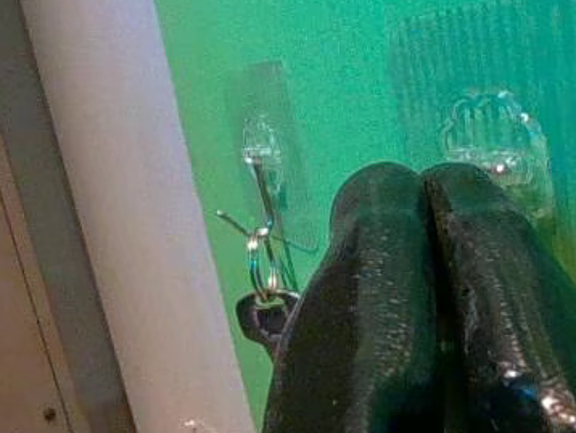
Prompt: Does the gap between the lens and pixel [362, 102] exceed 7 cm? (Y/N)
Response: Y.

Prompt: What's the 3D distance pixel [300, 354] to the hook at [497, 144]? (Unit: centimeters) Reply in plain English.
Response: Just about 6.1 cm.

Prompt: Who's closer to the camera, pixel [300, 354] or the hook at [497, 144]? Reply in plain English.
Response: Pixel [300, 354] is the nearer one.

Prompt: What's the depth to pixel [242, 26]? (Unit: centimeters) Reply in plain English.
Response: 19.4 cm or so.

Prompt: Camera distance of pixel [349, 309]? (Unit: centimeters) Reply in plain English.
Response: That's 6.5 cm.

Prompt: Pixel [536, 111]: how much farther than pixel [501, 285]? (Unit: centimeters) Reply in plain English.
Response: Depth difference is 3.0 cm.

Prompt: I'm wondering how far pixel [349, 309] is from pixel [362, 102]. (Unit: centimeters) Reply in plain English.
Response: About 8.7 cm apart.

